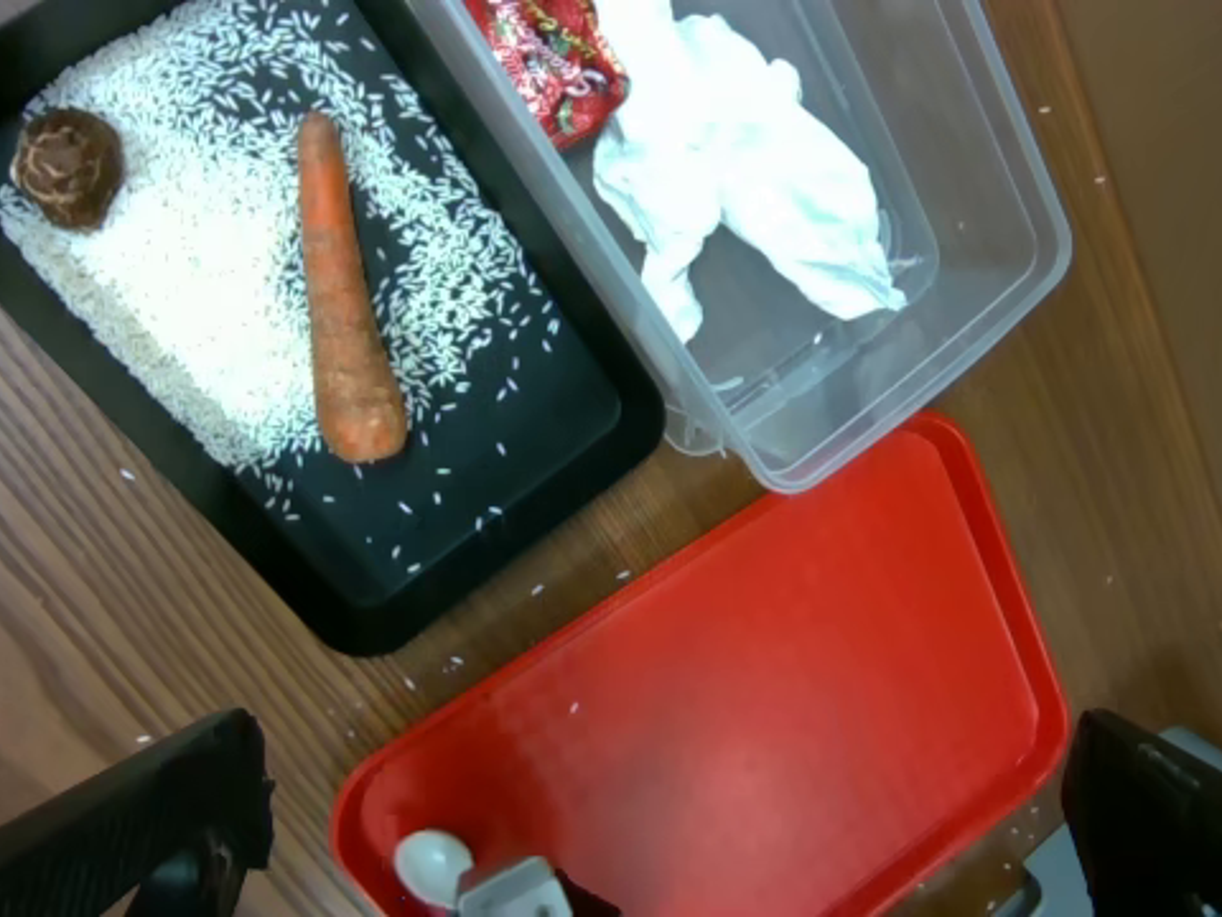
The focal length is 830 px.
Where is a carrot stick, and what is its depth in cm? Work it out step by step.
Location: (360, 424)
Edge pixels: (298, 158), (372, 460)
Size in the image = √((372 - 298)² + (460 - 158)²) = 311 px
Actual size ≈ 12.7 cm
Depth = focal length × actual size / size in the image = 830 × 12.7 / 311 = 33.9 cm
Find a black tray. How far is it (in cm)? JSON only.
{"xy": [367, 607], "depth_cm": 39.6}
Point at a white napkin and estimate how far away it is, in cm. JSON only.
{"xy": [716, 154], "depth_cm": 37.5}
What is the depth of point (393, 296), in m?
0.371
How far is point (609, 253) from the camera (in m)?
0.307
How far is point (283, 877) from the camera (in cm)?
41.1
